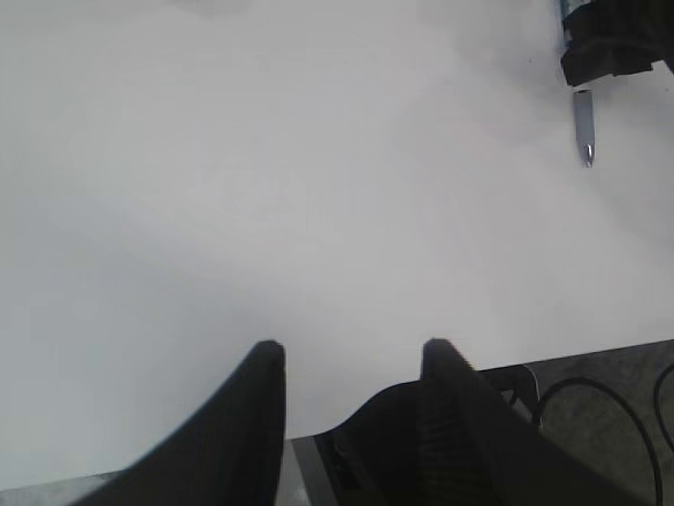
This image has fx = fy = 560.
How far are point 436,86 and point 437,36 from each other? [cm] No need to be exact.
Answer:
4cm
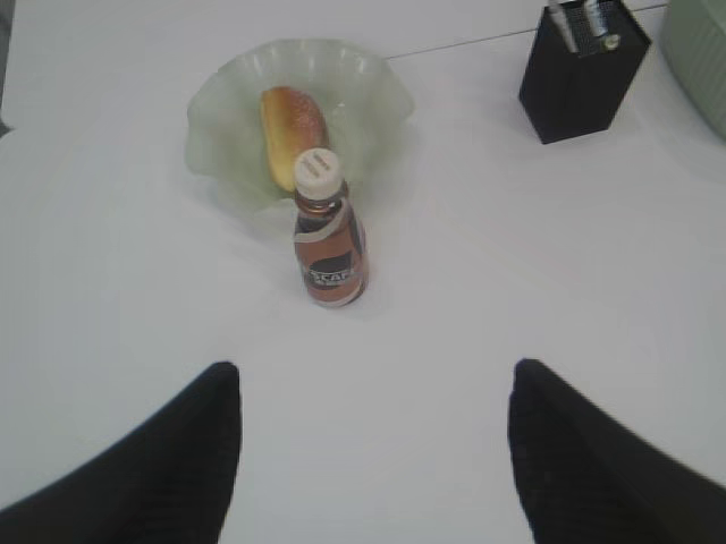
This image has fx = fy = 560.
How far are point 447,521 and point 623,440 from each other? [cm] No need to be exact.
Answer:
35cm
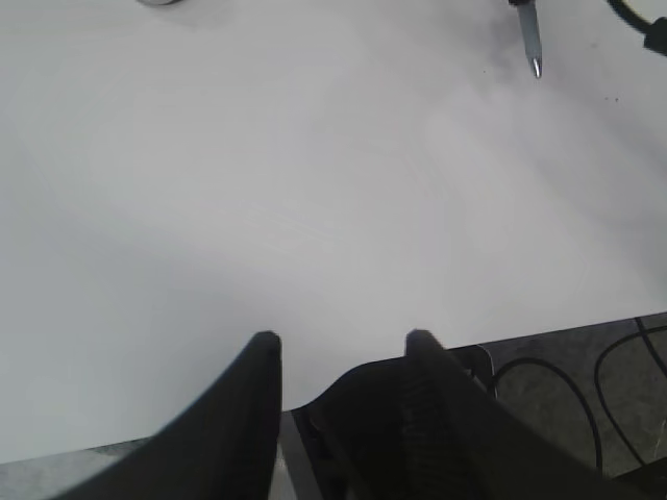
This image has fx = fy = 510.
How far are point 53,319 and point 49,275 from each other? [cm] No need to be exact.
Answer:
3cm
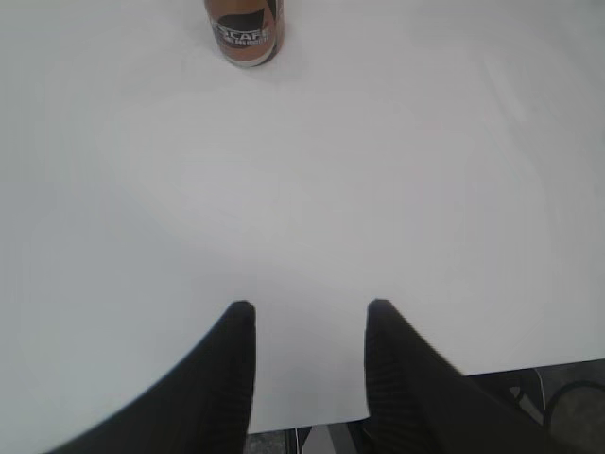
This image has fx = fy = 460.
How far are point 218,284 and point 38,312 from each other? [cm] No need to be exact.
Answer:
14cm
